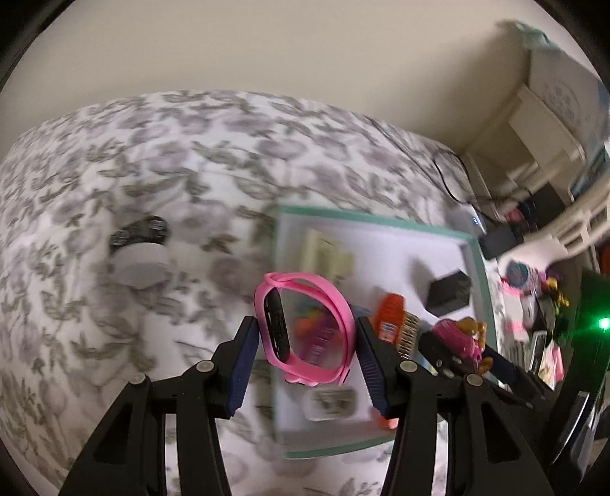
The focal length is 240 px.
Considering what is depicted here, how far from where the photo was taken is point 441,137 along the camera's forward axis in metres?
0.448

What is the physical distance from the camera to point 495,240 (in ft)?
0.846

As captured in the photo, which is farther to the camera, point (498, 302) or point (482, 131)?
point (482, 131)

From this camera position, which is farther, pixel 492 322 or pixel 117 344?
pixel 492 322

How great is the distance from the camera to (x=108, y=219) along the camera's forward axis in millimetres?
203

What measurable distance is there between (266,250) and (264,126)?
208mm

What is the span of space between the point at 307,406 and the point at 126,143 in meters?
0.408

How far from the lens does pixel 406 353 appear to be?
0.210 m

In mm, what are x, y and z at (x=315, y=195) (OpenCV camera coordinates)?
(14, -78, 265)

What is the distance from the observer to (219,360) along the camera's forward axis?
0.080 metres

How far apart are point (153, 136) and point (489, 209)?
2.178ft

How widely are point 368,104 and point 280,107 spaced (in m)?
0.193

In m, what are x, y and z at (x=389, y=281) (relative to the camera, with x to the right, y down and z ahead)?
(0.097, 0.022, 0.254)

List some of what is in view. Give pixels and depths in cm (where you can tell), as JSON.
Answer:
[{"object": "orange tube", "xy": [393, 316], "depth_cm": 21.6}, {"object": "black toy car", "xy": [139, 232], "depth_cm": 18.7}, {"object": "floral bedspread", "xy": [114, 152]}, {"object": "pink wristband", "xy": [305, 328], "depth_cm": 19.1}]

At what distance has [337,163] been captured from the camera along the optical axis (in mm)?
308

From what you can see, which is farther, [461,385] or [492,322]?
[492,322]

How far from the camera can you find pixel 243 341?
92 millimetres

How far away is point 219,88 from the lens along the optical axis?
0.331 metres
